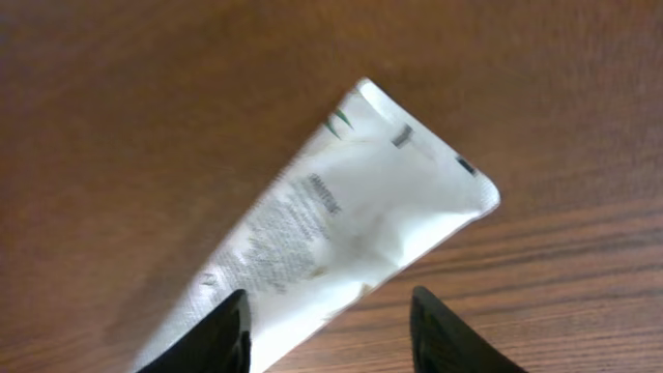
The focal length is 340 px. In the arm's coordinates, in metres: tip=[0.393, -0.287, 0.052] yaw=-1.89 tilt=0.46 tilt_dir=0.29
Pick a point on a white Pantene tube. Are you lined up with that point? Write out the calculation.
White Pantene tube: at (376, 193)
Where the gripper would land: (365, 253)
Gap right in the image ≈ 0.005 m
Gap up in the image ≈ 0.027 m
Image right, in the arm's axes = (cos(yaw), sin(yaw)) = (cos(-1.89), sin(-1.89)) = (-0.314, -0.949)
Image up, in the arm's axes = (-sin(yaw), cos(yaw)) = (0.949, -0.314)
Move = gap right × image right + gap up × image up = 0.005 × (-0.314, -0.949) + 0.027 × (0.949, -0.314) = (0.024, -0.013) m
Goal = tip + move = (0.393, -0.287) + (0.024, -0.013) = (0.417, -0.300) m
Length of the move = √(0.024² + (-0.013)²) = 0.027 m
Lined up (within 0.02 m)? 0.027 ≥ 0.02, so no
